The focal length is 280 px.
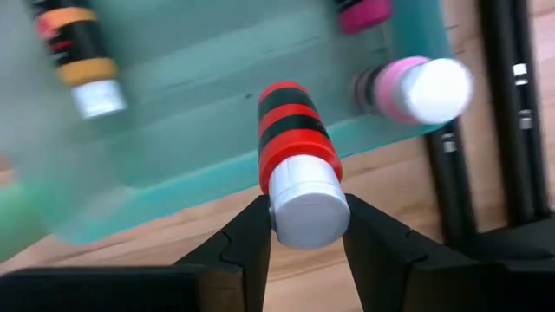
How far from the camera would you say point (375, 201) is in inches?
9.35

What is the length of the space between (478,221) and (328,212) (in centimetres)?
22.2

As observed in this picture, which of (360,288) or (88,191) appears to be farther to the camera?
(88,191)

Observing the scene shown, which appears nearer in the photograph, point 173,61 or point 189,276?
point 189,276

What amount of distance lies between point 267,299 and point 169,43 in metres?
0.235

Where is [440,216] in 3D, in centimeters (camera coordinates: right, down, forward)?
(13.5, 5.1, 23.8)

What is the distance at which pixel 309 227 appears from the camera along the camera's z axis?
0.291 feet

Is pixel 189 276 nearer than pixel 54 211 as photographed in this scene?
Yes

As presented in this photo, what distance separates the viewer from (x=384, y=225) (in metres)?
0.077

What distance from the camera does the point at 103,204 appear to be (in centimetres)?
24.0

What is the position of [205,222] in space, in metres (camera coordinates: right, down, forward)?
(-0.067, 0.057, 0.243)

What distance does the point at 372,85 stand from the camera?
16.3 cm

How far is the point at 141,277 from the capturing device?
35 mm

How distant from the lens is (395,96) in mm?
131

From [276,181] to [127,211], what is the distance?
199mm

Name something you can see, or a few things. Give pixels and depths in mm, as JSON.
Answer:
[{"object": "red-and-black striped paint bottle", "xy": [290, 130], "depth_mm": 113}, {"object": "orange-and-black bottle", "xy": [79, 52], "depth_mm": 186}, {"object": "pink bottle", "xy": [416, 87], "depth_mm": 116}]

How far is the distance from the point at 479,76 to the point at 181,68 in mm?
227

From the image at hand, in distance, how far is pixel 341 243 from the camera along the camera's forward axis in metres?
0.248
